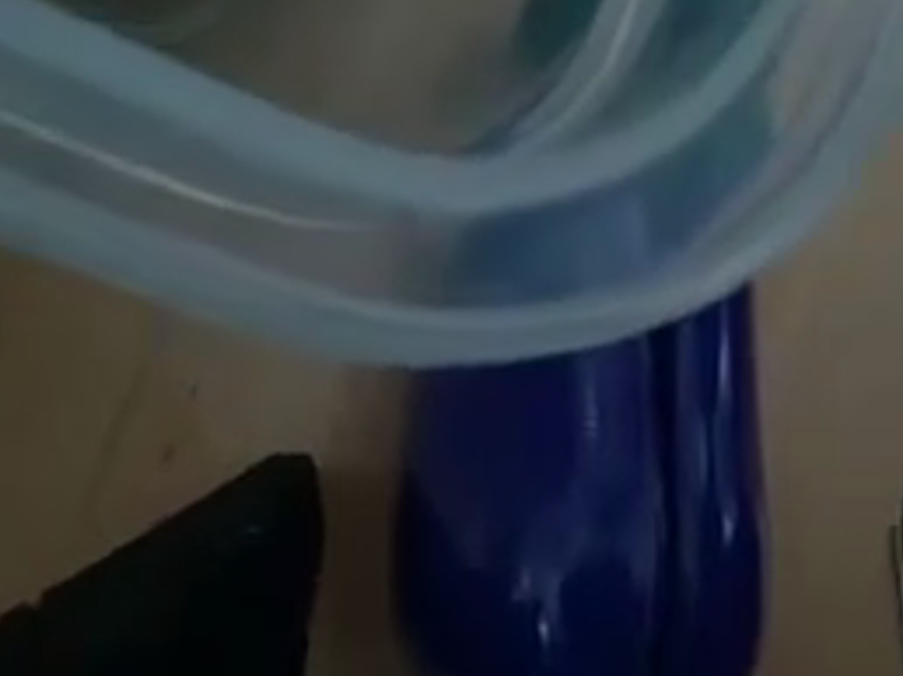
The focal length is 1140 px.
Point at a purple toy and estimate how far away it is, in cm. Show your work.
Location: (589, 558)
Endpoints: (394, 543), (762, 527)
Span in the image = √((762 − 394)² + (543 − 527)²) = 368 px
Actual span ≈ 3.3 cm
Distance = focal length × actual span / span in the image = 1140 × 3.3 / 368 = 10.2 cm
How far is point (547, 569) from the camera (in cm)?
9.3
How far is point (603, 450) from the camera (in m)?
0.095
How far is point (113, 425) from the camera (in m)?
0.101
